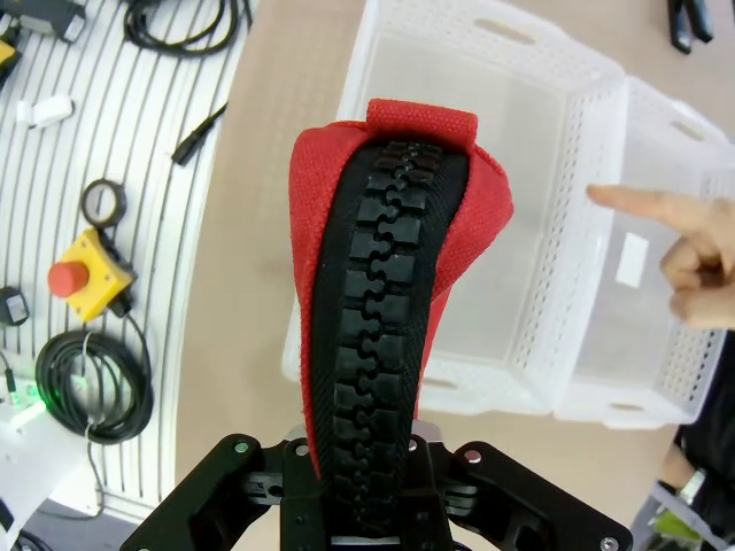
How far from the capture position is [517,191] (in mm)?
346

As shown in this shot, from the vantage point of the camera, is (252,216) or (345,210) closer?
(345,210)

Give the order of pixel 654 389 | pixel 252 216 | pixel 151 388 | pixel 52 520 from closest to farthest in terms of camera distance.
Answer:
pixel 252 216
pixel 654 389
pixel 151 388
pixel 52 520

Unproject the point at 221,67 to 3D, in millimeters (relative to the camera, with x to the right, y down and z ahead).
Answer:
(-172, -255, 425)

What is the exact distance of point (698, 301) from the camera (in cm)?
19.6

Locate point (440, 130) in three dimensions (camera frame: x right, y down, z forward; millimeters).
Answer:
(17, -36, 93)

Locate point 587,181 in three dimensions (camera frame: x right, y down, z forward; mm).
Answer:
(182, -84, 305)

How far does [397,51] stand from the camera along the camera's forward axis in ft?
1.031

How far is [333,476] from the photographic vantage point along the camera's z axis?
0.258 feet

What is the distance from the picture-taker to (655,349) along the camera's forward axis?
0.391m

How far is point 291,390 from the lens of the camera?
351 millimetres

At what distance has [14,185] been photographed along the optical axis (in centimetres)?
40.4

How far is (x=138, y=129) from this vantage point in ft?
1.389

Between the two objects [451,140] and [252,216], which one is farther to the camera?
[252,216]

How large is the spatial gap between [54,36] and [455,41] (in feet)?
1.717

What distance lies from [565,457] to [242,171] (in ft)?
1.427

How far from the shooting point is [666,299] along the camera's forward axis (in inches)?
15.08

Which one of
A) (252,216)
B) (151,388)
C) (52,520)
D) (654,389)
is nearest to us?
(252,216)

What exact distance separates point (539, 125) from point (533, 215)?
0.083 m

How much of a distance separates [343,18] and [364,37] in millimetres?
89

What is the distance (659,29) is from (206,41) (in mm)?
543

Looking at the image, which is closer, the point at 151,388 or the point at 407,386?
the point at 407,386

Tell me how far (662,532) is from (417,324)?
2.706m
